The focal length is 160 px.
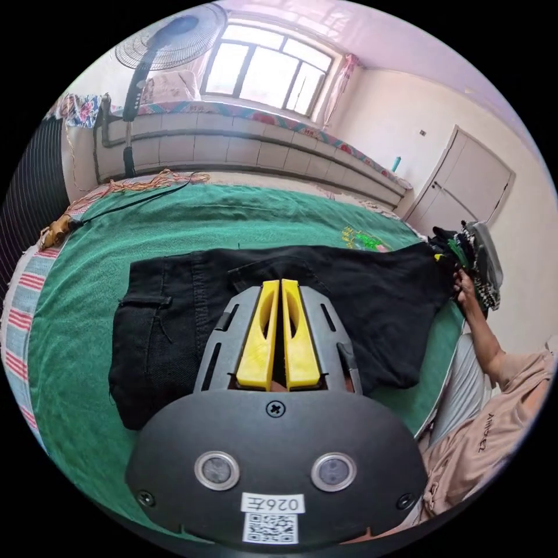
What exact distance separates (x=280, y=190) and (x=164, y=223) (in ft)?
1.63

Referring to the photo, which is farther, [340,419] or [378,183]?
[378,183]

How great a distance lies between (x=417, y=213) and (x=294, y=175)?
8.491 ft

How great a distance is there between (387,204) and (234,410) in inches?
140.39

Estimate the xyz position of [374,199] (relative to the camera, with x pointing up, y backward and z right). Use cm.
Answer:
(139.8, -224.1, 156.0)

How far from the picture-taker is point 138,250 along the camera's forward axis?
29.3 centimetres

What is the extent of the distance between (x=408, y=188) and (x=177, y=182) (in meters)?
3.64

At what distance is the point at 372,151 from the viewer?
2.54m

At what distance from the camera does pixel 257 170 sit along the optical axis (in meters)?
1.31

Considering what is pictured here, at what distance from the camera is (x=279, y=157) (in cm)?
127.1

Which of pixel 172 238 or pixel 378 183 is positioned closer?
pixel 172 238

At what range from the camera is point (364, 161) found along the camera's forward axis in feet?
5.15

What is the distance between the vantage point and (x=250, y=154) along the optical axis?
115.6 centimetres

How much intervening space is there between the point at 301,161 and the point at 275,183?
0.94 metres

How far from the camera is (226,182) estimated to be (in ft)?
2.10

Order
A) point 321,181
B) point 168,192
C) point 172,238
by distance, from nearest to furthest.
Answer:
point 172,238 < point 168,192 < point 321,181

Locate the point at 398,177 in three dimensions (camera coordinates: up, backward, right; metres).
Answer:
(1.840, -2.036, 2.061)

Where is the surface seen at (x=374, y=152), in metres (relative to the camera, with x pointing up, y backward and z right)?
(2.863, -2.526, 2.072)

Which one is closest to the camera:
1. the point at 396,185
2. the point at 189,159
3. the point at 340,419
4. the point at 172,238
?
the point at 340,419

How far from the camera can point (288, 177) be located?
1.45 m

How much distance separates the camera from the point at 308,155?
4.408 ft

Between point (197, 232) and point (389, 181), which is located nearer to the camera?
point (197, 232)

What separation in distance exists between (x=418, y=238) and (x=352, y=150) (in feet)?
4.08
